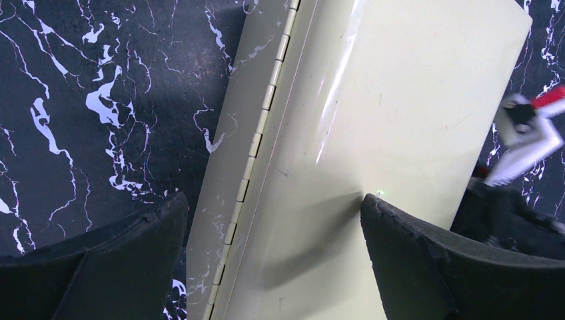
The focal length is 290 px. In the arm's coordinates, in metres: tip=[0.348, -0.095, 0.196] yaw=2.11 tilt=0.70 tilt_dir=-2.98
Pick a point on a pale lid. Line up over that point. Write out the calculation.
Pale lid: at (400, 101)
Going straight down, the gripper lands at: (272, 197)
Gap right in the image: about 0.063 m
Gap up in the image: about 0.049 m
Image right, in the arm's axes = (cos(yaw), sin(yaw)) = (cos(2.11), sin(2.11)) = (-0.513, 0.858)
Image up, in the arm's axes = (-sin(yaw), cos(yaw)) = (-0.858, -0.513)
Move = gap right * image right + gap up * image up = 0.063 * (-0.513, 0.858) + 0.049 * (-0.858, -0.513) = (-0.074, 0.029) m
New position = tip + move = (0.348, -0.095) + (-0.074, 0.029) = (0.274, -0.066) m
Distance to move = sqrt((-0.074)^2 + 0.029^2) = 0.079 m
Lined up already (within 0.02 m)? 0.079 >= 0.02, so no
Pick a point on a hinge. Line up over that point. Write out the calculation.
Hinge: at (257, 143)
Going straight down, the gripper lands at: (272, 197)
Gap right in the image: about -0.007 m
Gap up in the image: about 0.027 m
Image right, in the arm's axes = (cos(yaw), sin(yaw)) = (cos(2.11), sin(2.11)) = (-0.513, 0.858)
Image up, in the arm's axes = (-sin(yaw), cos(yaw)) = (-0.858, -0.513)
Move = gap right * image right + gap up * image up = -0.007 * (-0.513, 0.858) + 0.027 * (-0.858, -0.513) = (-0.020, -0.020) m
New position = tip + move = (0.348, -0.095) + (-0.020, -0.020) = (0.328, -0.115) m
Distance to move = sqrt((-0.020)^2 + (-0.020)^2) = 0.028 m
Lined up already (within 0.02 m)? 0.028 >= 0.02, so no
